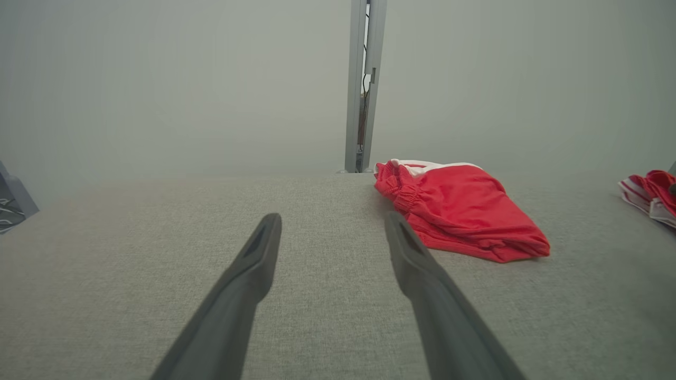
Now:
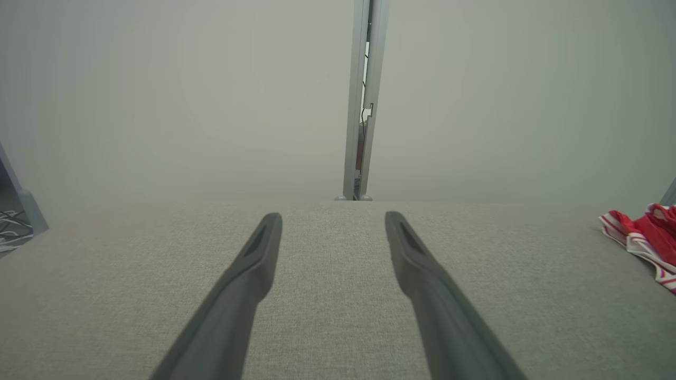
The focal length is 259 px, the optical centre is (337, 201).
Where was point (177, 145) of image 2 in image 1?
[167, 121]
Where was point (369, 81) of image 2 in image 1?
[370, 44]
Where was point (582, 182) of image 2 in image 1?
[592, 150]
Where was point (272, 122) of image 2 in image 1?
[267, 92]
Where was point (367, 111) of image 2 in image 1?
[369, 76]
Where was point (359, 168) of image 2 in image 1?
[361, 142]
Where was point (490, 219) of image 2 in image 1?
[505, 187]
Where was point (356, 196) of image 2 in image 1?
[358, 170]
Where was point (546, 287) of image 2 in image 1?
[572, 257]
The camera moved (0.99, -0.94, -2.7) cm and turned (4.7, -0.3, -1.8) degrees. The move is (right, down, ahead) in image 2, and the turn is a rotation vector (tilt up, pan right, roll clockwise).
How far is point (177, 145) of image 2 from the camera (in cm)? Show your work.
Match in image 1: (167, 121)
Lens distortion: small
Corrected for the turn = (167, 121) rotated by (-4.7, 0.3, 1.8) degrees = (175, 139)
Disparity in y = 139 − 145 = -6 px, too small to triangulate
Depth ≈ 65.3 cm
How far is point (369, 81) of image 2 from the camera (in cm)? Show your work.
Match in image 1: (370, 44)
Lens distortion: small
Corrected for the turn = (370, 44) rotated by (-4.7, 0.3, 1.8) degrees = (374, 73)
Disparity in y = 73 − 81 = -8 px, too small to triangulate
Depth ≈ 62.2 cm
